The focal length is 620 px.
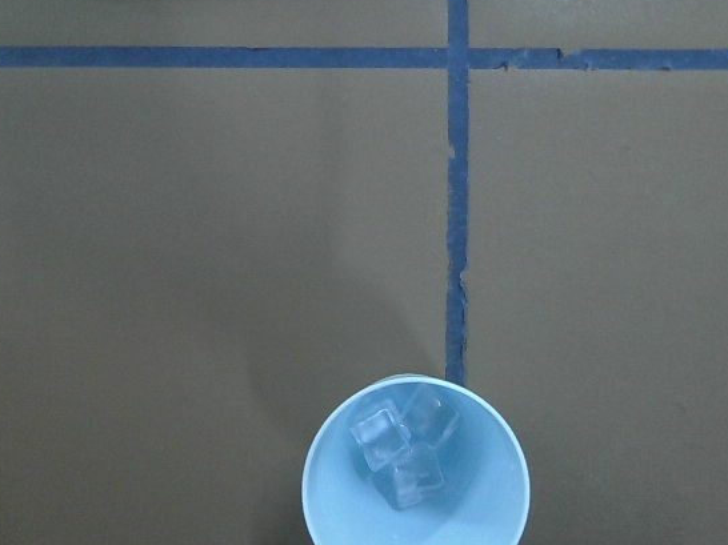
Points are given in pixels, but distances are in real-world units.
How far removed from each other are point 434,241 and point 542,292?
0.056 meters

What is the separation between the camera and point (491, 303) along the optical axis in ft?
0.952

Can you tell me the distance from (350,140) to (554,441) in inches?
6.75

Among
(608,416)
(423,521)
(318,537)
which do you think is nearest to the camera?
(318,537)

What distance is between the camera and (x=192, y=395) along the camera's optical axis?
0.965 feet

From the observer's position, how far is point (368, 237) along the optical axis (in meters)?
0.293

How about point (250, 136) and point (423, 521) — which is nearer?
point (423, 521)

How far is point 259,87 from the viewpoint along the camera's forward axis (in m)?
0.296

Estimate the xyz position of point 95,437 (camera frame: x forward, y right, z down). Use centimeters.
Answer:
(29.5, -12.6, 7.8)

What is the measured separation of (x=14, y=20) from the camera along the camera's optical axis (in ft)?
0.988

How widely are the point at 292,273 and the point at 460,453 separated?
113 millimetres

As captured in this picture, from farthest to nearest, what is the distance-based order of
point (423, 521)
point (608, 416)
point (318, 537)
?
point (608, 416)
point (423, 521)
point (318, 537)

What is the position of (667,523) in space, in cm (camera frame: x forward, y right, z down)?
(28.5, 14.3, 11.8)

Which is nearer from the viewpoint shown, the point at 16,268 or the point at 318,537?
the point at 318,537

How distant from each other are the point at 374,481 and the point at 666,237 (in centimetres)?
17.7

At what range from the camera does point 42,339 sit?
0.975ft

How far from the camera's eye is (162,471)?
0.294 metres

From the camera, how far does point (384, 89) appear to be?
0.964 ft

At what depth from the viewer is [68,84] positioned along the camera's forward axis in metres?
0.299

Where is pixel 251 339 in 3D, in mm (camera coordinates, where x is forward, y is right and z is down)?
(294, -53, 31)

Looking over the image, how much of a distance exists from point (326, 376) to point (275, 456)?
1.75 inches
